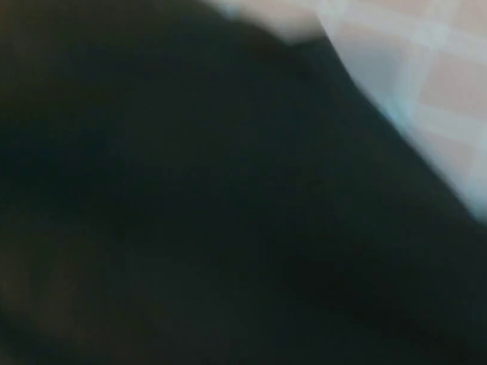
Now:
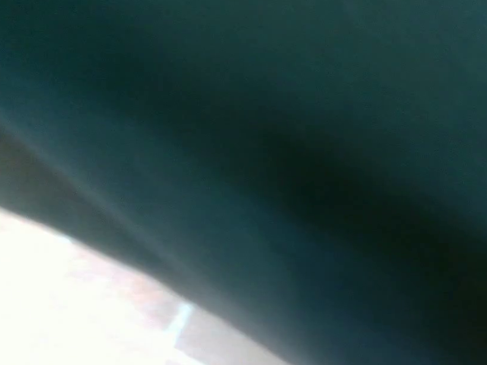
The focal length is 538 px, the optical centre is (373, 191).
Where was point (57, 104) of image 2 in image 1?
out of view
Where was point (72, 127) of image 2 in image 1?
out of view
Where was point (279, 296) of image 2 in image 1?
out of view
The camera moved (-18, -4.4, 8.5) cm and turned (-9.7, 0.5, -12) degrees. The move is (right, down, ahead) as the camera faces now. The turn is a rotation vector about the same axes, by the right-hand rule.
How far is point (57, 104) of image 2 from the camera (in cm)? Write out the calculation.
Match in image 1: out of view, so can't triangulate
Depth by eye ≈ 14.9 cm
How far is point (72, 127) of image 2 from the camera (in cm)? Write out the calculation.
Match in image 1: out of view, so can't triangulate
Depth by eye ≈ 15.2 cm
